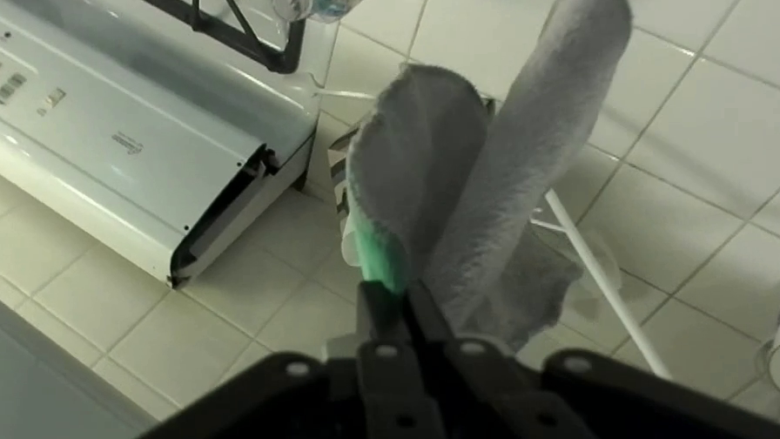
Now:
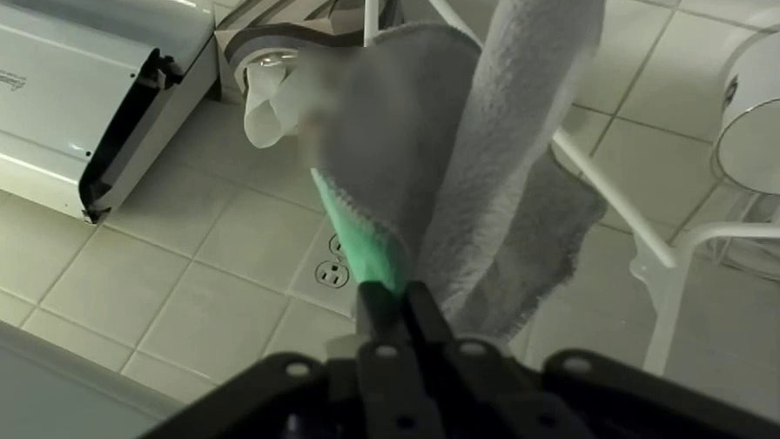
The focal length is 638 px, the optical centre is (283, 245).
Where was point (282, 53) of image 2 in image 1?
hidden
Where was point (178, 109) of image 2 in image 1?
[267, 196]
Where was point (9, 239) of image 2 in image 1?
[89, 283]
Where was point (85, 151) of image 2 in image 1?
[184, 225]
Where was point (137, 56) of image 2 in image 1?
[246, 146]
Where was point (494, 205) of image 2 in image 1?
moved
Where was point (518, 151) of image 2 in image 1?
moved
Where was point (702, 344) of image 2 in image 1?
out of view
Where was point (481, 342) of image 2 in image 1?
on the gripper
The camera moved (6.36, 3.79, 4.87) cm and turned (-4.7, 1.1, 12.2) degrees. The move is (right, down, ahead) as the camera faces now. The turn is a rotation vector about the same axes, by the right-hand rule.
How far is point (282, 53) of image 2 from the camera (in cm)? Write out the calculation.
In image 1: hidden, so can't triangulate
Estimated depth ~ 52.3 cm
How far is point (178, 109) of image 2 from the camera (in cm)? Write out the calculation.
In image 1: (267, 196)
Lens distortion: small
Without the rotation = (267, 196) rotated by (4.7, -1.1, -12.2) degrees = (239, 149)
Parallax in x = 239 - 178 = 61 px
Pixels from centre = 239 - 283 = -44 px
Depth = (focal length * move right - pixels from centre * move ahead) / parallax = (638 * 6.36 - (-44) * 4.87) / 61 = (4057.68 - (-214.28)) / 61 = 4271.96 / 61 = 70.0 cm
